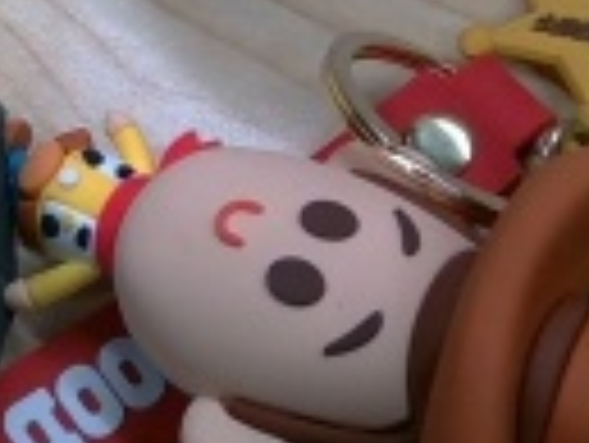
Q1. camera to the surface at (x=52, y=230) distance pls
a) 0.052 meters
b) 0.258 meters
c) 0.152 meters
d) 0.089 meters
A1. d

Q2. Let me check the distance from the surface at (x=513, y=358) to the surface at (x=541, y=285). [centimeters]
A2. 0.6 centimeters

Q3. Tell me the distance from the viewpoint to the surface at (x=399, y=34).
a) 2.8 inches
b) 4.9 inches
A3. b

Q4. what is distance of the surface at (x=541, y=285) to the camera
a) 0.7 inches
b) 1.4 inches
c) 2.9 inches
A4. c

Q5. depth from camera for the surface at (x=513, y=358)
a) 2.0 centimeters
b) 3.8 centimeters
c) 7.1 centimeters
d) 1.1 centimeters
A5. c

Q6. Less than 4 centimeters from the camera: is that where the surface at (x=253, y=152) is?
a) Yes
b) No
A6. b

